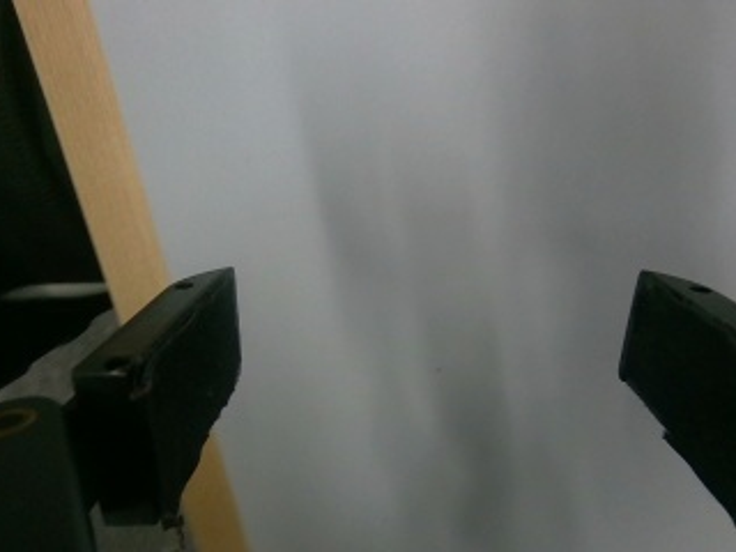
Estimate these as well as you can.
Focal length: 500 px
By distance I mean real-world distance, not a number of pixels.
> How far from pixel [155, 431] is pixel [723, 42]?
About 16.6 cm.
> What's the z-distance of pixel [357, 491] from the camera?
About 17.7 cm.
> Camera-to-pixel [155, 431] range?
About 6.7 cm.
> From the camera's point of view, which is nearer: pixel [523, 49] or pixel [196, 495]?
Pixel [523, 49].
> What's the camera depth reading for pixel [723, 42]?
About 13.4 cm.
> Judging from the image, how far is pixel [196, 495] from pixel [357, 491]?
About 5.9 cm.
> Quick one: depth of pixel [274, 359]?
About 16.8 cm.
